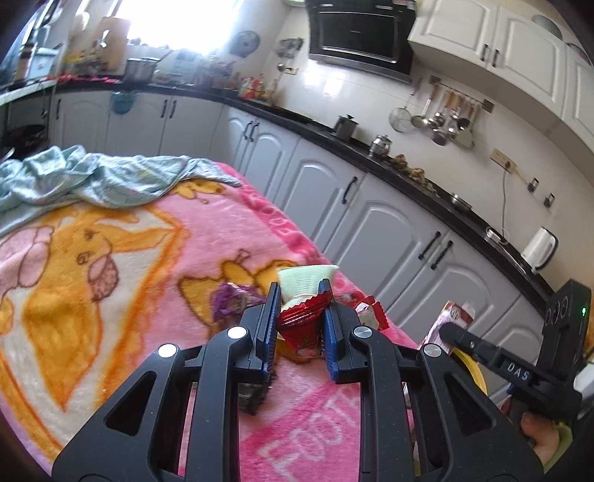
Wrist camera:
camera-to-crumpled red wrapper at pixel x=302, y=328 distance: 100 millimetres
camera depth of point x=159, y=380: 49 millimetres
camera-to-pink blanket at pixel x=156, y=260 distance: 282 millimetres
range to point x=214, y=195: 501 millimetres
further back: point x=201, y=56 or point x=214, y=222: point x=201, y=56
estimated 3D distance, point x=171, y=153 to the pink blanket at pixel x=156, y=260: 1453 millimetres
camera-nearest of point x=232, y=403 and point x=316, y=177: point x=232, y=403
